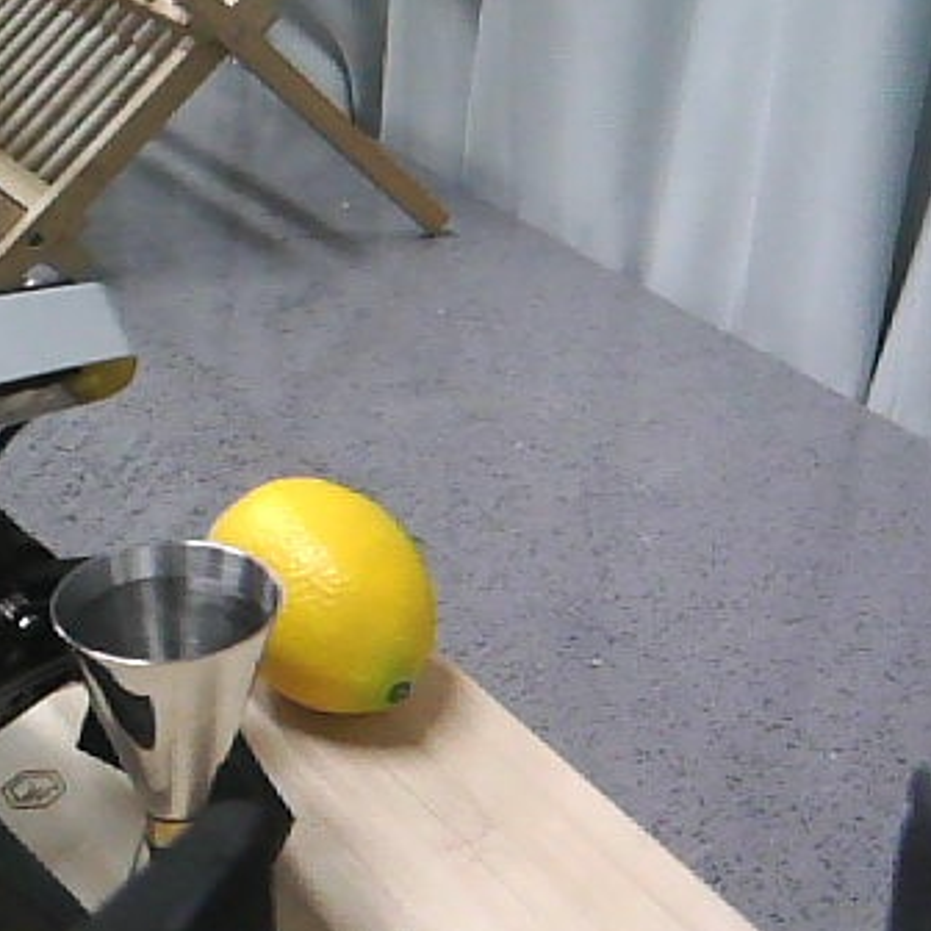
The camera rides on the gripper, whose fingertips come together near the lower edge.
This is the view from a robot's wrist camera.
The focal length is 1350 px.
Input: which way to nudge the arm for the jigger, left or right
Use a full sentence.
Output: Horizontally, the jigger is offset from the gripper to the left.
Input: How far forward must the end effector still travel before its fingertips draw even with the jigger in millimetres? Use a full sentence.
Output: Depth-wise, along the approach, the jigger lies in front of the fingers by 182 millimeters.
